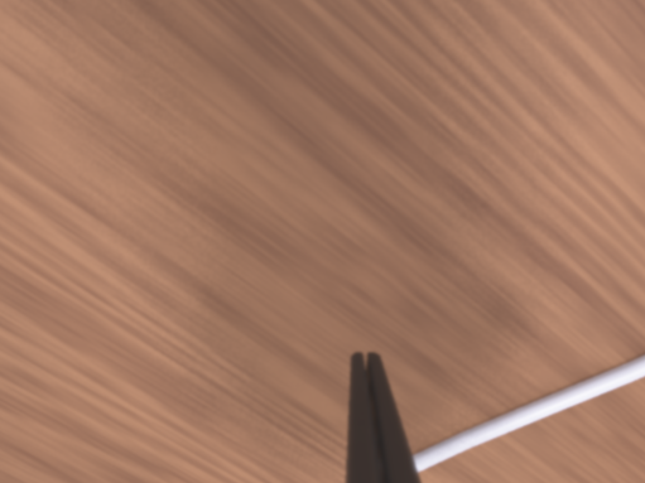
[request] Tell me the distance from the camera to the spot at 590,276. Use a full sentence.
[reply] In this image, the depth of the spot at 590,276 is roughly 5.6 inches.
[request] If I'm looking through this camera, how far away is the spot at 519,281? Use a full sentence.
[reply] The camera is separated from the spot at 519,281 by 5.7 inches.
[request] Let me know the depth of the spot at 644,189. Use a full sentence.
[reply] The spot at 644,189 appears at a camera distance of 5.2 inches.
[request] Distance of the spot at 640,284 from the lens? Use a full sentence.
[reply] The spot at 640,284 appears at a camera distance of 5.7 inches.
[request] How far is the spot at 173,357 from me, looking through this camera? Use a full sentence.
[reply] The range from the camera to the spot at 173,357 is 6.2 inches.
[request] If I'm looking through this camera, how far away is the spot at 545,334? Use a full sentence.
[reply] From where the picture was taken, the spot at 545,334 is about 6.0 inches away.
[request] What distance separates the spot at 250,410 from the camera? Use a full sentence.
[reply] From the lens, the spot at 250,410 is about 6.6 inches away.
